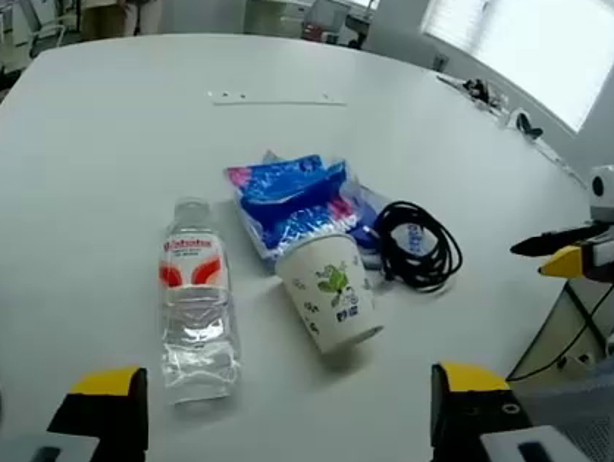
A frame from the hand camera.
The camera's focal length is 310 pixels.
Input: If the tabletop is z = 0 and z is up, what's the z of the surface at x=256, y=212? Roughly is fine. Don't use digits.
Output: four centimetres
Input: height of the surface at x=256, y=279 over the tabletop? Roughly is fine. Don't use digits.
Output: zero centimetres
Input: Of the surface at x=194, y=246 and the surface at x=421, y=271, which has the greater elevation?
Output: the surface at x=194, y=246
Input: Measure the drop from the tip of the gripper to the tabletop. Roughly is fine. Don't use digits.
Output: eleven centimetres
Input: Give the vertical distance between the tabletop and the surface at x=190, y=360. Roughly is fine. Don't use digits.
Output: four centimetres
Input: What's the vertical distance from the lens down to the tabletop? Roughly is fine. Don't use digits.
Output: twenty-three centimetres
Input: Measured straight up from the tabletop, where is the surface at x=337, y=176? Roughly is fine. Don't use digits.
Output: five centimetres
